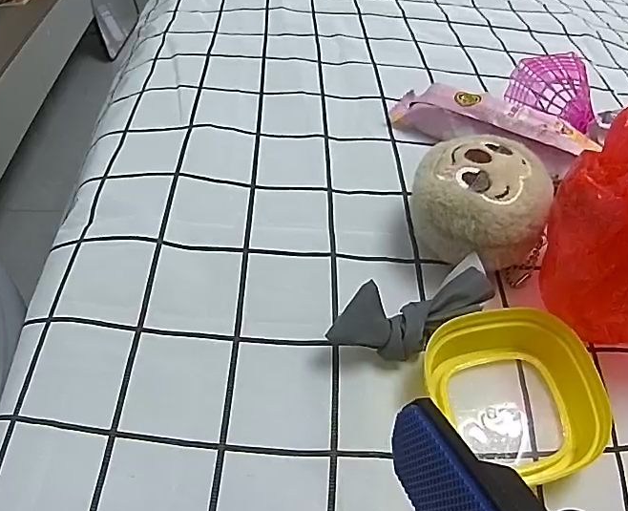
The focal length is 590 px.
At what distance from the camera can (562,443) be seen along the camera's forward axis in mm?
202

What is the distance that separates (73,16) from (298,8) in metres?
1.375

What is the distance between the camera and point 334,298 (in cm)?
24.2

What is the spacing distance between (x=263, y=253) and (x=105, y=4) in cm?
200.4

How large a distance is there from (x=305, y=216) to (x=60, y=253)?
0.116 meters

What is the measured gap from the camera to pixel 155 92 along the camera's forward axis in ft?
1.147

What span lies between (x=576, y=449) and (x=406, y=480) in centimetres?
12.4

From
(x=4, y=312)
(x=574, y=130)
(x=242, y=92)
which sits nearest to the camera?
(x=4, y=312)

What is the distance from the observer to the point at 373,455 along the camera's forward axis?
0.195m

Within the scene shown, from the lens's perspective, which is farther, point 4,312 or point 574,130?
point 574,130

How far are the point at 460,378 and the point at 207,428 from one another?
9.8 centimetres

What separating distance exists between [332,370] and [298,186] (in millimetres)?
107

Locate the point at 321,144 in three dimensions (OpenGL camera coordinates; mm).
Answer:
(5, 60, -319)

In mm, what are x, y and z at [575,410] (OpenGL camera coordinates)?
(105, -59, -208)

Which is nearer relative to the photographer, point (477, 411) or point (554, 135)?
point (477, 411)

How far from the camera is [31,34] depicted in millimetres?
1233

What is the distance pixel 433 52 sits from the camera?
417mm

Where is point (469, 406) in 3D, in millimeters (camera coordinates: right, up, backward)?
(61, -56, -212)

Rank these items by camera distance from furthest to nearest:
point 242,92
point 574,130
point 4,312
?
point 242,92 → point 574,130 → point 4,312

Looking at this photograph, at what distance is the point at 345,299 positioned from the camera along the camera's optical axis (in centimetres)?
24.2

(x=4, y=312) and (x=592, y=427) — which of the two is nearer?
(x=592, y=427)

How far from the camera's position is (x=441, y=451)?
9.8cm

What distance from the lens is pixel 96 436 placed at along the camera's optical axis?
188mm
